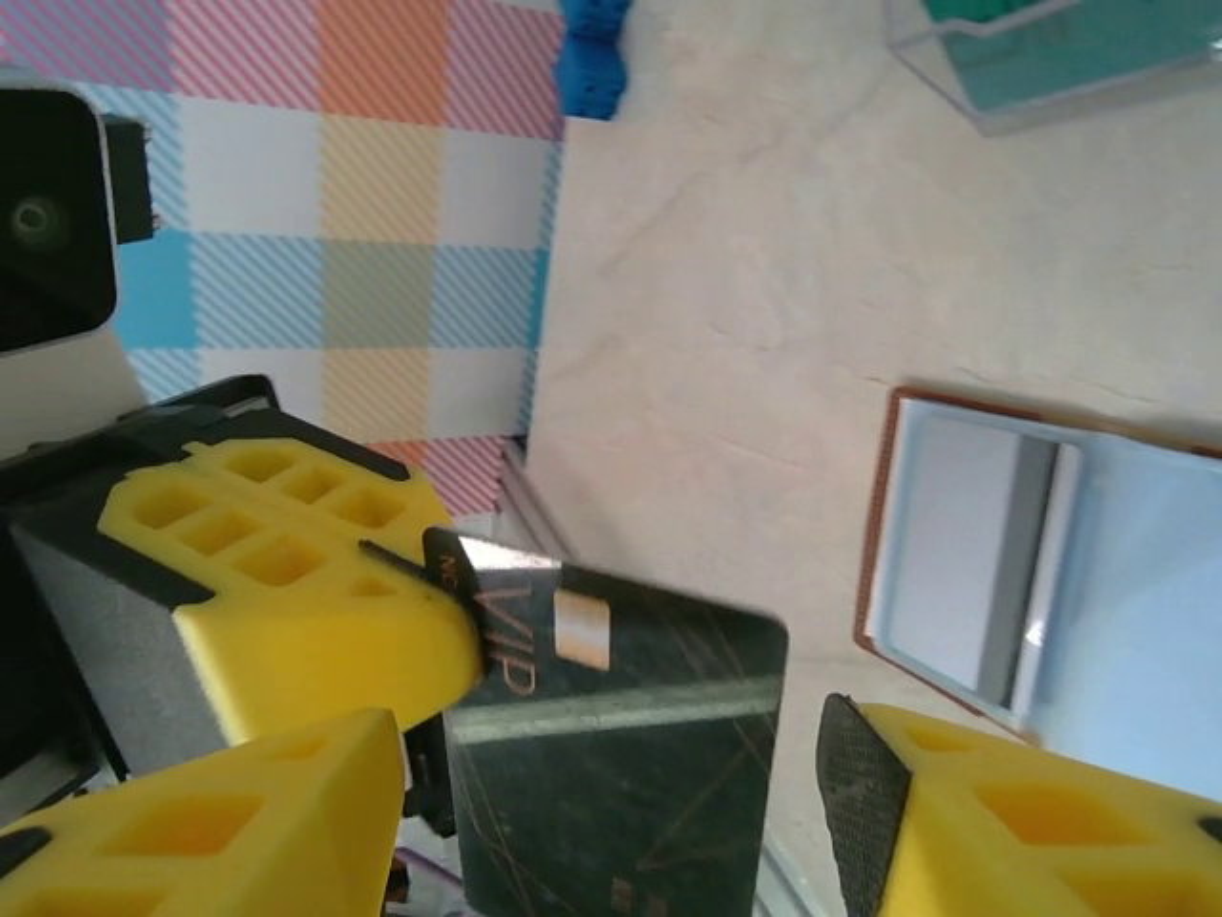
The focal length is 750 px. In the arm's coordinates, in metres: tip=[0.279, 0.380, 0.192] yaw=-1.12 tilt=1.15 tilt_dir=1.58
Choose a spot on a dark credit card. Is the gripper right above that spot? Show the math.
Dark credit card: pixel (631, 767)
Spot straight below the gripper: (702, 724)
Offset right in the image ≈ -0.012 m
Offset up in the image ≈ -0.010 m
Image right, in the arm's axes = (cos(yaw), sin(yaw)) = (cos(-1.12), sin(-1.12)) = (0.436, -0.900)
Image up, in the arm's axes = (-sin(yaw), cos(yaw)) = (0.900, 0.436)
Move = offset right × image right + offset up × image up = -0.012 × (0.436, -0.900) + (-0.010) × (0.900, 0.436) = (-0.014, 0.006) m
Goal = tip + move = (0.279, 0.380) + (-0.014, 0.006) = (0.265, 0.386) m
Length of the move = √((-0.014)² + 0.006²) = 0.015 m
Lined up (within 0.02 m)? 0.015 < 0.02, so yes
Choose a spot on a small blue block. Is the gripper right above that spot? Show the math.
Small blue block: pixel (596, 58)
Spot straight below the gripper: (702, 724)
Offset right in the image ≈ -0.329 m
Offset up in the image ≈ 0.254 m
Image right, in the arm's axes = (cos(yaw), sin(yaw)) = (cos(-1.12), sin(-1.12)) = (0.436, -0.900)
Image up, in the arm's axes = (-sin(yaw), cos(yaw)) = (0.900, 0.436)
Move = offset right × image right + offset up × image up = -0.329 × (0.436, -0.900) + 0.254 × (0.900, 0.436) = (0.085, 0.407) m
Goal = tip + move = (0.279, 0.380) + (0.085, 0.407) = (0.364, 0.787) m
Length of the move = √(0.085² + 0.407²) = 0.416 m
Lined up (within 0.02 m)? 0.416 ≥ 0.02, so no
